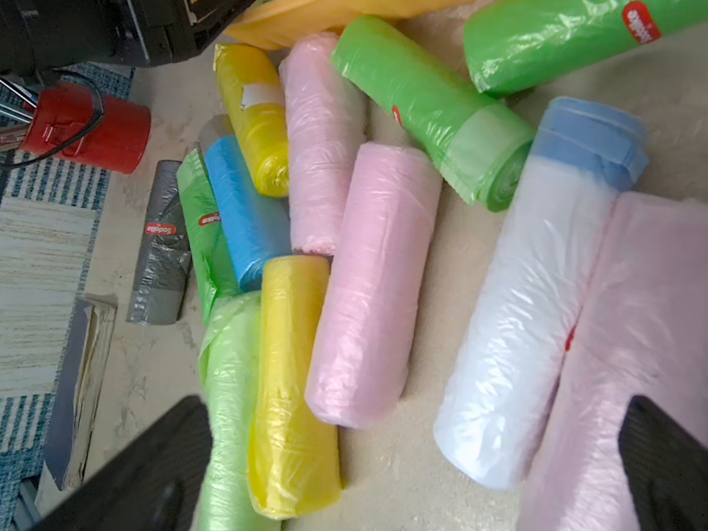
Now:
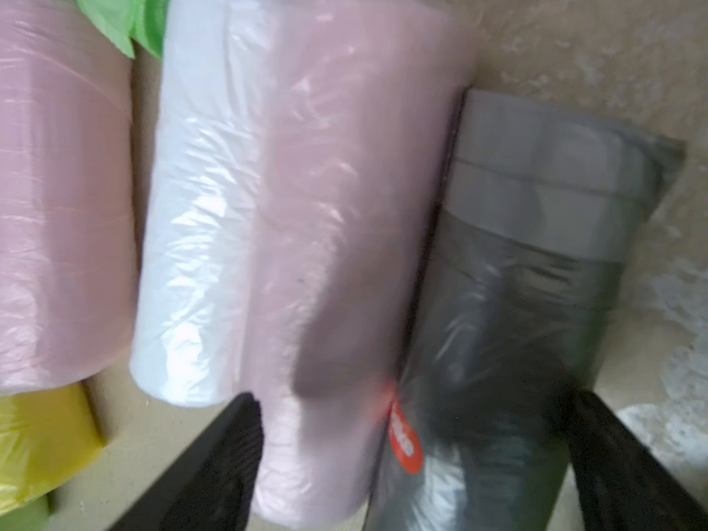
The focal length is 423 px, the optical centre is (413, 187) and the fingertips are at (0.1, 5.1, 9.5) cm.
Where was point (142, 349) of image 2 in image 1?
[456, 424]
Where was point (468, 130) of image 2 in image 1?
out of view
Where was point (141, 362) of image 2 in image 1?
[454, 435]
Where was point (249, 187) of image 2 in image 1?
[563, 321]
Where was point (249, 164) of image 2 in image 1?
[569, 305]
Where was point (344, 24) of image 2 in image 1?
[692, 232]
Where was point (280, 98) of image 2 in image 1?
[613, 268]
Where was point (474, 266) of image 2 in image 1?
out of view
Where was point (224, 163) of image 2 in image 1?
[552, 301]
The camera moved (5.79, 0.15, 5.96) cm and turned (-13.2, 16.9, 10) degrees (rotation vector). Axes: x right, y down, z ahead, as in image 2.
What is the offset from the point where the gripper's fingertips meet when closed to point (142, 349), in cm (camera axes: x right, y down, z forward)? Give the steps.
Same point in image 1: (456, 424)
Lens distortion: small
Corrected for the turn = (456, 424) rotated by (13.2, -16.9, -10) degrees = (361, 310)
Parallax in x = 361 - 142 = 219 px
Pixels from centre = 361 - 413 = -52 px
Depth = (focal length * move right - pixels from centre * move ahead) / parallax = (423 * 5.79 - (-52) * 5.96) / 219 = (2449.17 - (-309.92)) / 219 = 2759.09 / 219 = 12.6 cm
Right of the camera ~ -8.1 cm
Down from the camera ~ 4.5 cm
Offset = (right, down, depth) - fingertips = (-8.1, 4.5, 12.6) - (0.1, 5.1, 9.5) = (-8.2, -0.6, 3.1) cm
Is that point where the fingertips would close? no
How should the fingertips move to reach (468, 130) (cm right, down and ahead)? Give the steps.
Same point in image 1: out of view, so can't triangulate
Depth by eye ~ 9.4 cm
Right of the camera = (x - centre x) * depth / focal length = (468 - 413) * 9.4 / 423 = 1.2 cm
Down from the camera = (y - centre y) * depth / focal length = (130 - 187) * 9.4 / 423 = -1.3 cm
Offset = (right, down, depth) - fingertips = (1.2, -1.3, 9.4) - (0.1, 5.1, 9.5) = (1.1, -6.4, -0.1) cm
Is that point where the fingertips would close? no
